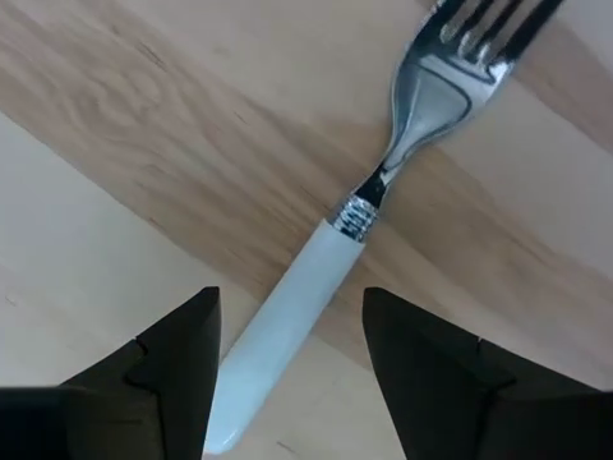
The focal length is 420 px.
1. pointing line of jaws within 3.3cm of the silver fork seen at (456, 68)
Yes or no?
no
